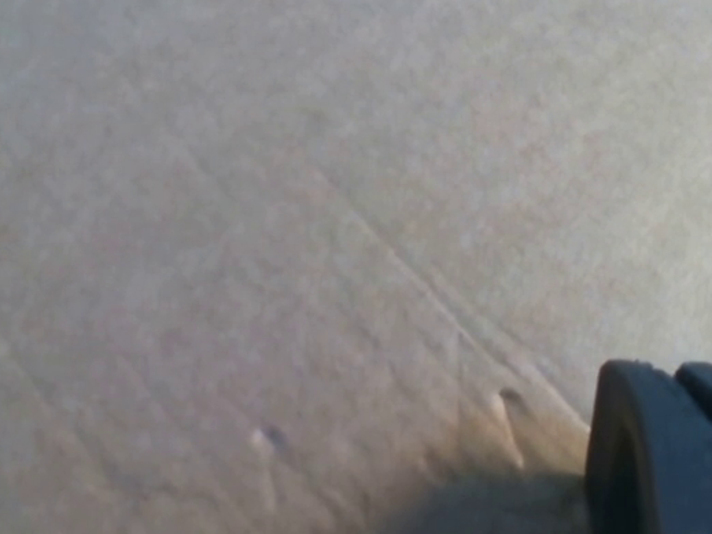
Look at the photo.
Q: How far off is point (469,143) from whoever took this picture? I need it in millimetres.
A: approximately 151 millimetres
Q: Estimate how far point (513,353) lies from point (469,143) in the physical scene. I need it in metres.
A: approximately 0.041 metres
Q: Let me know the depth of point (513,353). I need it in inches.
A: approximately 5.2 inches
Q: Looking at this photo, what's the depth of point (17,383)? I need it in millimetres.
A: approximately 128 millimetres
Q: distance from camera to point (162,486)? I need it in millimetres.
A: approximately 122 millimetres
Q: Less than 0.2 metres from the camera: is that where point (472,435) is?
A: yes
